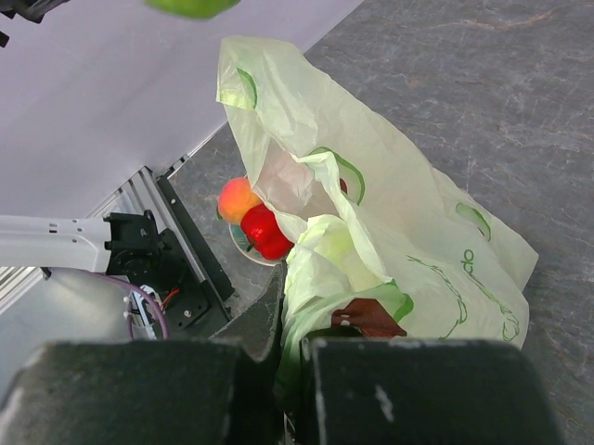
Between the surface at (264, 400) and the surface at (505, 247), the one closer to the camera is the surface at (264, 400).
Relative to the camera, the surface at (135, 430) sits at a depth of 2.9 centimetres.
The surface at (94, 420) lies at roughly 3.0 centimetres from the camera.
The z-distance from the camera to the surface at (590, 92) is 46.7 centimetres.
